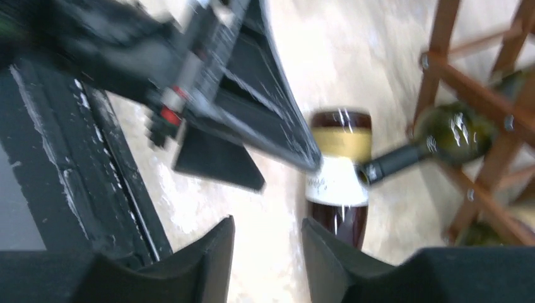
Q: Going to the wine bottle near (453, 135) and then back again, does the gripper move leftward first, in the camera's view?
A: No
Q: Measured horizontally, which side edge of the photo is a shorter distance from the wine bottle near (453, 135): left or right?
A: Right
